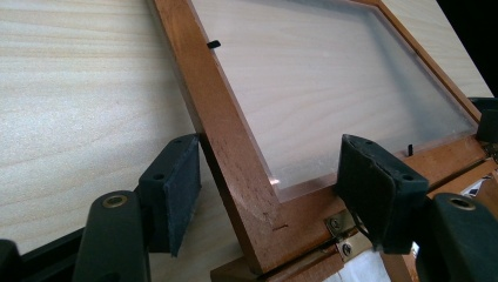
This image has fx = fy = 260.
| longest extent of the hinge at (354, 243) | 0.6 inches |
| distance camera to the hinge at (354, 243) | 3.7 inches |
